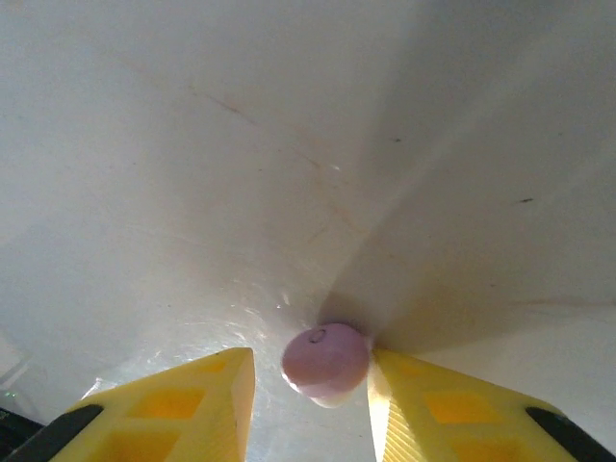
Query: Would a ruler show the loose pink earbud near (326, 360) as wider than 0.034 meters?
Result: no
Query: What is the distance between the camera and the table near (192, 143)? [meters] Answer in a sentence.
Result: The depth at the table near (192, 143) is 0.071 meters.
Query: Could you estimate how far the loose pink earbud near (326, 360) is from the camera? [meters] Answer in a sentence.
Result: From the viewpoint of this photo, the loose pink earbud near (326, 360) is 0.086 meters away.
